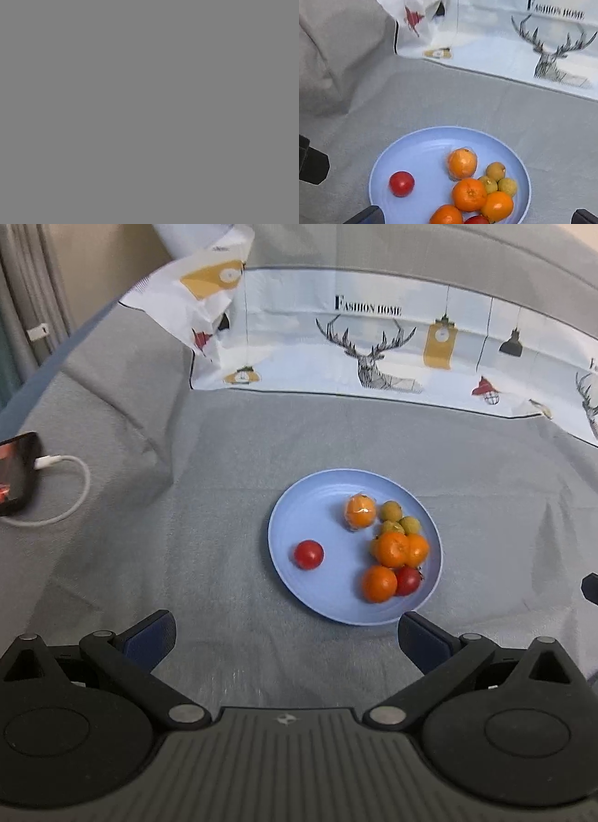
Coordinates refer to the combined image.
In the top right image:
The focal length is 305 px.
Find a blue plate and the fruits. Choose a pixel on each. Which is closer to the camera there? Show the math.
Blue plate: pixel (416, 151), depth: about 40.5 cm
Fruits: pixel (469, 194), depth: about 31.9 cm
Compare the depths: 31.9 < 40.5
Closer: fruits
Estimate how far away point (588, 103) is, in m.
0.53
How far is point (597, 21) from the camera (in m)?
0.57
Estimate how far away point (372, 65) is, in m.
0.52
